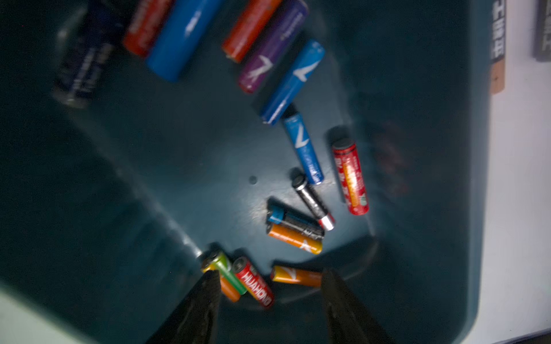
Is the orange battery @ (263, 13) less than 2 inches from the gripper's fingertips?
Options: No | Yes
No
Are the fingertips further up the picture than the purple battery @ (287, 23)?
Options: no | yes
no
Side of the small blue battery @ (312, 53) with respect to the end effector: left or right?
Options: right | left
right
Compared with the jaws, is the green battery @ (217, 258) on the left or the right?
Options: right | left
left
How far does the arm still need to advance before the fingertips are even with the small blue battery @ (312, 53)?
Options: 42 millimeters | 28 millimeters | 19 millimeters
42 millimeters
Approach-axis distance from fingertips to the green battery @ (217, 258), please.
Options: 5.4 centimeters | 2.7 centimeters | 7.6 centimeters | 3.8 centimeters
3.8 centimeters
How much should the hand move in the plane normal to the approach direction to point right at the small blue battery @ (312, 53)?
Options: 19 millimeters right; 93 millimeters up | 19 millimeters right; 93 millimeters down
19 millimeters right; 93 millimeters up
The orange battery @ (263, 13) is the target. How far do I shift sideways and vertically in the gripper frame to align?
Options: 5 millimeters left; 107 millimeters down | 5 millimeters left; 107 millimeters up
5 millimeters left; 107 millimeters up
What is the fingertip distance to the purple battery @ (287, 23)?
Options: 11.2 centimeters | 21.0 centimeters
11.2 centimeters
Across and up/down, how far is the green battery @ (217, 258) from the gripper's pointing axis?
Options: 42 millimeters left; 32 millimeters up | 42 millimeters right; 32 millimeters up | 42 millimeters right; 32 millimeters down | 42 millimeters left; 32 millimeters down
42 millimeters left; 32 millimeters down
